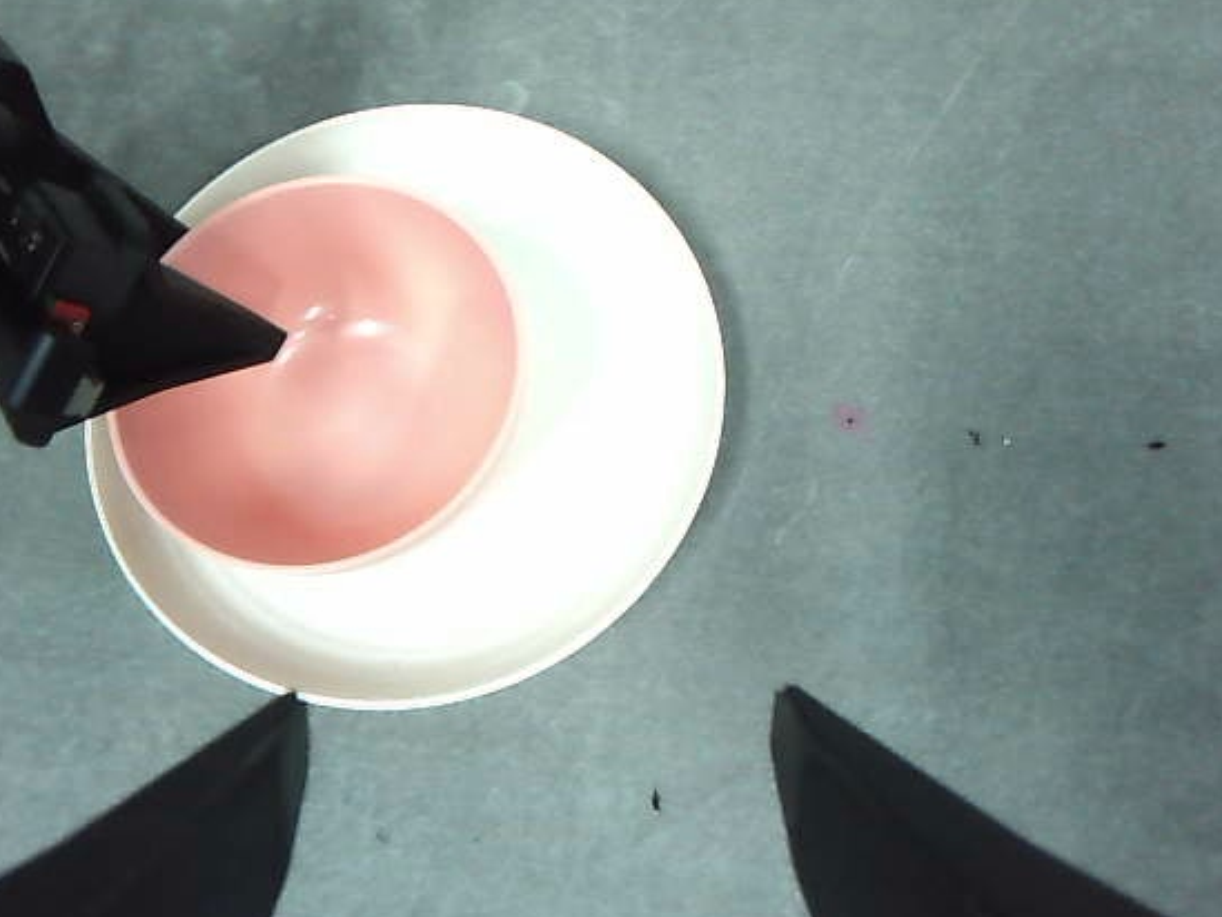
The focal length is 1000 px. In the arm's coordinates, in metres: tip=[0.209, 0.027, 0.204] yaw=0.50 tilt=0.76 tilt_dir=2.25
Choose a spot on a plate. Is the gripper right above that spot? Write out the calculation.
Plate: pixel (608, 377)
Spot straight below the gripper: (639, 810)
Error right in the image ≈ -0.005 m
Error up in the image ≈ 0.135 m
Image right, in the arm's axes = (cos(yaw), sin(yaw)) = (cos(0.50), sin(0.50)) = (0.878, 0.479)
Image up, in the arm's axes = (-sin(yaw), cos(yaw)) = (-0.479, 0.878)
Move = error right * image right + error up * image up = -0.005 * (0.878, 0.479) + 0.135 * (-0.479, 0.878) = (-0.069, 0.116) m
New position = tip + move = (0.209, 0.027) + (-0.069, 0.116) = (0.140, 0.143) m
Distance to move = sqrt((-0.069)^2 + 0.116^2) = 0.135 m
Lined up (within 0.02 m)? 0.135 >= 0.02, so no
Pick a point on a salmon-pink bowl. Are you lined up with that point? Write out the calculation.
Salmon-pink bowl: pixel (330, 377)
Spot straight below the gripper: (639, 810)
Error right in the image ≈ -0.101 m
Error up in the image ≈ 0.141 m
Image right, in the arm's axes = (cos(yaw), sin(yaw)) = (cos(0.50), sin(0.50)) = (0.878, 0.479)
Image up, in the arm's axes = (-sin(yaw), cos(yaw)) = (-0.479, 0.878)
Move = error right * image right + error up * image up = -0.101 * (0.878, 0.479) + 0.141 * (-0.479, 0.878) = (-0.156, 0.075) m
New position = tip + move = (0.209, 0.027) + (-0.156, 0.075) = (0.053, 0.102) m
Distance to move = sqrt((-0.156)^2 + 0.075^2) = 0.173 m
Lined up (within 0.02 m)? 0.173 >= 0.02, so no
